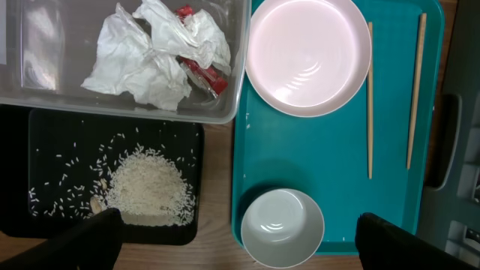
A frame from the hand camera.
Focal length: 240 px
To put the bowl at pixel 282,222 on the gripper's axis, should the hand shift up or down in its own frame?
down
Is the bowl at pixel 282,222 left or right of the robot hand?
right
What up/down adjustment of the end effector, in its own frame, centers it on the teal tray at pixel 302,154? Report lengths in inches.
down 4.8 in
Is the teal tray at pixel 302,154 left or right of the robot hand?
right
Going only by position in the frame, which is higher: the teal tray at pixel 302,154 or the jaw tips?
the teal tray at pixel 302,154
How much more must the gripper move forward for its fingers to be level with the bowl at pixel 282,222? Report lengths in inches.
8.7 in
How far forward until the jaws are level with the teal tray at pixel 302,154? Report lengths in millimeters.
262 mm
